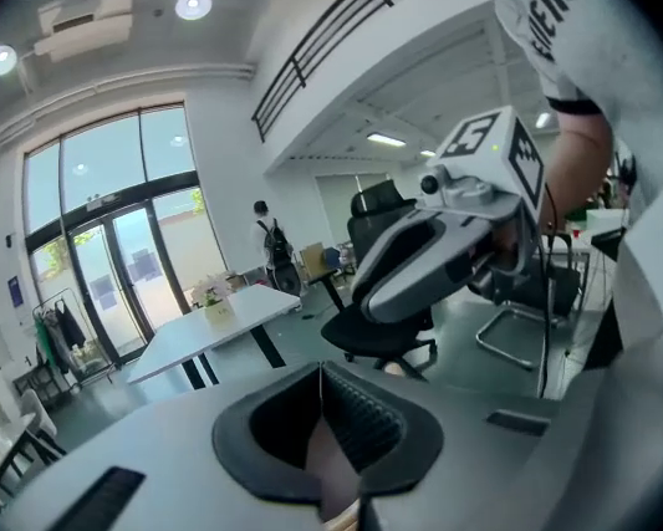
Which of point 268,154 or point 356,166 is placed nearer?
point 268,154

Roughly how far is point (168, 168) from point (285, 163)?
2195mm

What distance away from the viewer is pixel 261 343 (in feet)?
2.55

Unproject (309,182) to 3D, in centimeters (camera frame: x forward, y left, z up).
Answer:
(385.1, 46.5, 179.7)

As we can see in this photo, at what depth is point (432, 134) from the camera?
3.59 meters

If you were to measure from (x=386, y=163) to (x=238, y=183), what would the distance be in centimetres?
435.3

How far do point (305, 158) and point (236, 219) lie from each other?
6.459 feet

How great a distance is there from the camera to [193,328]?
2.239 ft

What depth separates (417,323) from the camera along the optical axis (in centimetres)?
83.6

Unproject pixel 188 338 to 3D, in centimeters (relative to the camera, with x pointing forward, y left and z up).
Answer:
(58.3, 55.2, -28.2)

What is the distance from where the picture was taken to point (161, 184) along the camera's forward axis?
7.617 feet

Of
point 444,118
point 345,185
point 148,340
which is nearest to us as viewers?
point 148,340

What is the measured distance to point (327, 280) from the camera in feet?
3.70

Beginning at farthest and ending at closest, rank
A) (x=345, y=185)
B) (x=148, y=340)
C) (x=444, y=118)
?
(x=345, y=185)
(x=444, y=118)
(x=148, y=340)

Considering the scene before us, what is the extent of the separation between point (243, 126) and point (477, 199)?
4260mm

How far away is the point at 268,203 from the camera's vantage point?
10.846 feet

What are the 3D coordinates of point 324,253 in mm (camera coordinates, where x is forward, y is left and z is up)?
(3983, 158, 267)

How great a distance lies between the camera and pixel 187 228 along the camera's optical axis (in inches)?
104.45

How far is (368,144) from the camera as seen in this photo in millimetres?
3698

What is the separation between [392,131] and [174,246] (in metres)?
4.40

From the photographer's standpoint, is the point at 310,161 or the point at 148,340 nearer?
the point at 148,340

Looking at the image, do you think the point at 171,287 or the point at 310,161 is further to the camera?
the point at 310,161

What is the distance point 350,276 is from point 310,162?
8.814 feet
